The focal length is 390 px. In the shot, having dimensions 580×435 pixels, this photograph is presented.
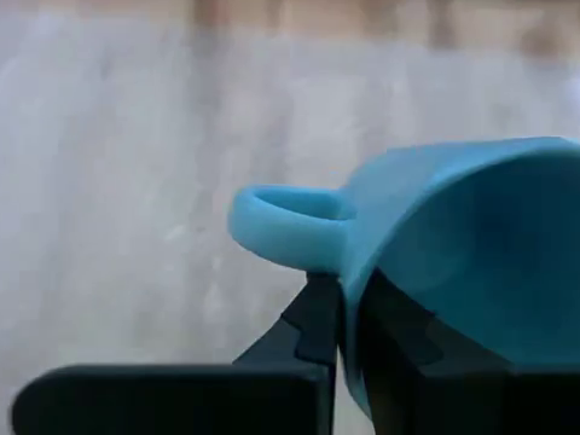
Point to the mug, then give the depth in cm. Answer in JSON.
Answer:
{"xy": [516, 278], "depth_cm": 13.0}

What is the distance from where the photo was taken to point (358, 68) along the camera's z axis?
11.54 inches

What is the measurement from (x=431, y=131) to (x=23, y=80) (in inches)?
11.37

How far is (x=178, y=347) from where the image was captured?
226 mm

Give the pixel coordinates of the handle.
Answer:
(284, 226)

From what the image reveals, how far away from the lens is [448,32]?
30.7 cm

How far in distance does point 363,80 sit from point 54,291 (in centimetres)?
24.7

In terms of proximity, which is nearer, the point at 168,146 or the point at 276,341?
the point at 276,341

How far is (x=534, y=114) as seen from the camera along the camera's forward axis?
0.929ft

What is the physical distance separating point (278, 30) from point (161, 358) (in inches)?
9.65

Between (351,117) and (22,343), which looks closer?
(22,343)

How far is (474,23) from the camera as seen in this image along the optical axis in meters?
0.310

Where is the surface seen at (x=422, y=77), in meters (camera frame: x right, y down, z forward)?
(0.101, -0.106, 0.292)

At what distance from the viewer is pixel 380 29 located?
306 millimetres

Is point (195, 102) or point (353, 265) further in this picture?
point (195, 102)

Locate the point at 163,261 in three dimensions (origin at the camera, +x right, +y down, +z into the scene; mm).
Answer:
(-76, 27, 242)

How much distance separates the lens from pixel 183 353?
22.5cm

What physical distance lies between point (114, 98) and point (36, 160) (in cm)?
6.4

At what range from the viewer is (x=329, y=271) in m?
0.101
